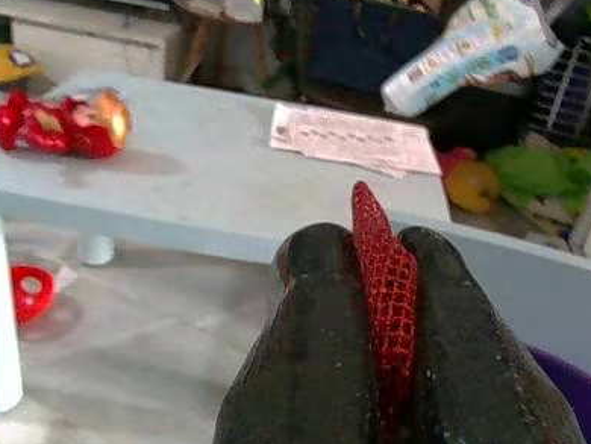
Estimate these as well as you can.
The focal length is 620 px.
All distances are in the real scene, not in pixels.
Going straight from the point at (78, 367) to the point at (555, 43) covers 1255mm.
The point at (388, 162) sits 1103mm from the camera.
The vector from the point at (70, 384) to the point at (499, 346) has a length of 1243mm.
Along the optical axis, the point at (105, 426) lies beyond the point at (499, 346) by 1059mm.
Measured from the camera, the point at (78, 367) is 1224mm away.
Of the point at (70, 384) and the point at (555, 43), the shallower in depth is the point at (70, 384).
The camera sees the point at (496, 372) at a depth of 62mm.
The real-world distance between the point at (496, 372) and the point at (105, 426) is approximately 1173mm.
